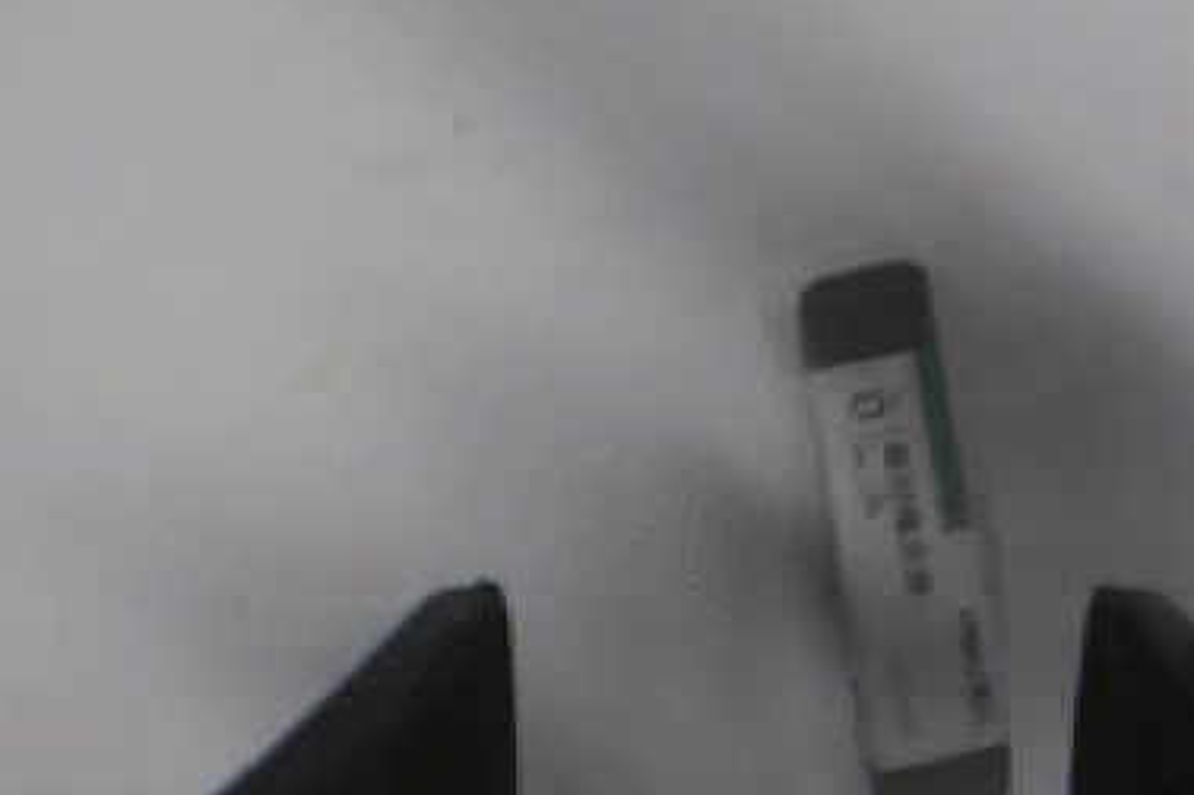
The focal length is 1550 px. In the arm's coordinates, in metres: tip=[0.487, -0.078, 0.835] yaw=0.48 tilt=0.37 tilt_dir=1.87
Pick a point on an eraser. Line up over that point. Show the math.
Eraser: pixel (907, 549)
Going straight down, the gripper lands at: (744, 583)
Error right in the image ≈ 0.018 m
Error up in the image ≈ 0.006 m
Image right, in the arm's axes = (cos(yaw), sin(yaw)) = (cos(0.48), sin(0.48)) = (0.887, 0.462)
Image up, in the arm's axes = (-sin(yaw), cos(yaw)) = (-0.462, 0.887)
Move = error right × image right + error up × image up = 0.018 × (0.887, 0.462) + 0.006 × (-0.462, 0.887) = (0.013, 0.014) m
New position = tip + move = (0.487, -0.078) + (0.013, 0.014) = (0.500, -0.064) m
Length of the move = √(0.013² + 0.014²) = 0.019 m
Already lined up (within 0.02 m)? 0.019 < 0.02, so yes
